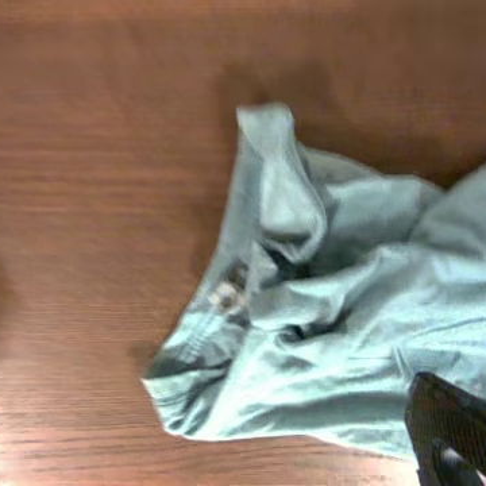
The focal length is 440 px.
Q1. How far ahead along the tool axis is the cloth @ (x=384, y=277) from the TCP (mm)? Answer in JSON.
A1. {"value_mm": 118}

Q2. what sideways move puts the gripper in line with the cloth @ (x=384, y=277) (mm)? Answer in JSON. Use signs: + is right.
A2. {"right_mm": 93}

